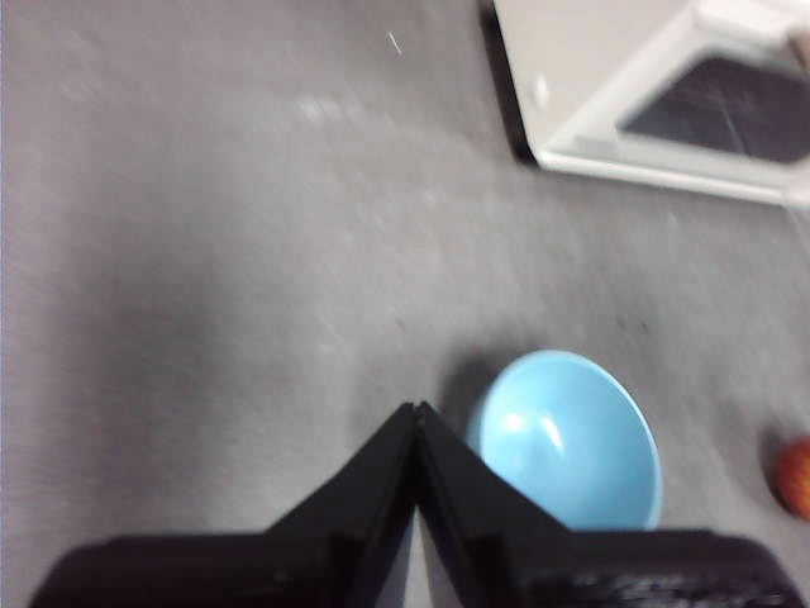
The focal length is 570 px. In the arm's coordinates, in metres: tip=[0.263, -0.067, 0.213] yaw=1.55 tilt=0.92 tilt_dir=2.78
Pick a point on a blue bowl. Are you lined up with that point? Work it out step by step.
Blue bowl: pixel (558, 427)
Going straight down, the gripper lands at: (254, 539)
Offset right in the image ≈ 0.182 m
Offset up in the image ≈ 0.073 m
Image right, in the arm's axes = (cos(yaw), sin(yaw)) = (cos(1.55), sin(1.55)) = (0.021, 1.000)
Image up, in the arm's axes = (-sin(yaw), cos(yaw)) = (-1.000, 0.021)
Move = offset right × image right + offset up × image up = 0.182 × (0.021, 1.000) + 0.073 × (-1.000, 0.021) = (-0.069, 0.184) m
Goal = tip + move = (0.263, -0.067) + (-0.069, 0.184) = (0.194, 0.117) m
Length of the move = √((-0.069)² + 0.184²) = 0.197 m
Lined up (within 0.02 m)? 0.197 ≥ 0.02, so no
